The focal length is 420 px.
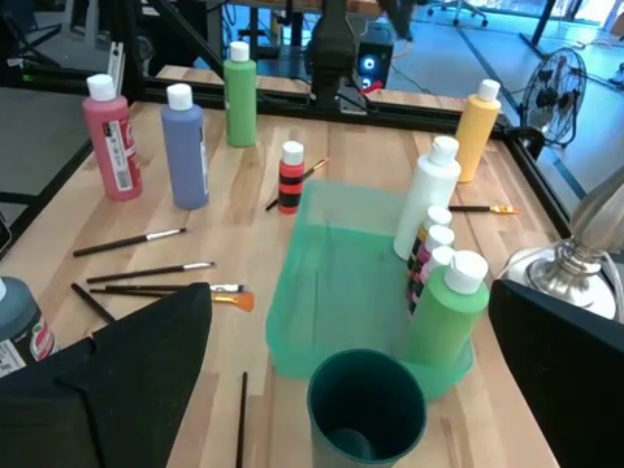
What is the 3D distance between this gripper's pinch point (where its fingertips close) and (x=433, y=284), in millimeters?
240

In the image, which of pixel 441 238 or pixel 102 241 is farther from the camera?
pixel 102 241

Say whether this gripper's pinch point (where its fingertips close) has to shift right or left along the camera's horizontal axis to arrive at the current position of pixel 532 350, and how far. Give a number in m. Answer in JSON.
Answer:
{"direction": "right", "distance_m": 0.034}

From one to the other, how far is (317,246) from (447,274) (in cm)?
24.7

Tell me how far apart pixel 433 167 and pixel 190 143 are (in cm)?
28.9

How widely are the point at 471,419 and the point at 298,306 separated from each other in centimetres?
20.8

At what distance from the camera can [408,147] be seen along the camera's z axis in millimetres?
772

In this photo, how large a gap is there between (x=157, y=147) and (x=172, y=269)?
11.24 inches

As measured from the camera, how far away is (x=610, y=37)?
14.010 ft

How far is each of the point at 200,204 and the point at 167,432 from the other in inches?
20.63

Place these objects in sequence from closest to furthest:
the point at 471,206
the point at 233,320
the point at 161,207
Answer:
the point at 233,320
the point at 161,207
the point at 471,206

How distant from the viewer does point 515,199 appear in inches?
26.67

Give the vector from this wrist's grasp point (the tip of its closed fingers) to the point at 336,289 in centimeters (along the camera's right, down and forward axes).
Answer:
(1.6, 4.8, 39.2)

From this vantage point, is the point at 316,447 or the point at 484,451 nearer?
the point at 316,447

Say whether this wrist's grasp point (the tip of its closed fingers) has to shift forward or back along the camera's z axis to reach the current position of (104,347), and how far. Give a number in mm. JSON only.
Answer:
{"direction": "back", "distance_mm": 40}

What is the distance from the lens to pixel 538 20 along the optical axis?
4.24 m

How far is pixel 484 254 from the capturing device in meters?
0.57

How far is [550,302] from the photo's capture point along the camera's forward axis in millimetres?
88

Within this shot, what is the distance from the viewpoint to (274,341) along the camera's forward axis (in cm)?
37.1

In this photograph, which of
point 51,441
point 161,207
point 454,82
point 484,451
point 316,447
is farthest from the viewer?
point 454,82

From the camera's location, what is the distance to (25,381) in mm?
60

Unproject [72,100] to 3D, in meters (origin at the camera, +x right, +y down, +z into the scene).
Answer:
(-1.485, -0.826, 2.606)

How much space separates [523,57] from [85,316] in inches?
177.79

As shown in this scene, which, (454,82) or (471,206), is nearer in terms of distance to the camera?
(471,206)

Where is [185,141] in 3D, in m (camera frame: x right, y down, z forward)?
(-0.153, -0.112, 0.509)

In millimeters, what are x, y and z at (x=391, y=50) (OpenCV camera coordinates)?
(452, -1039, 2346)

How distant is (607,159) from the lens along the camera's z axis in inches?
104.56
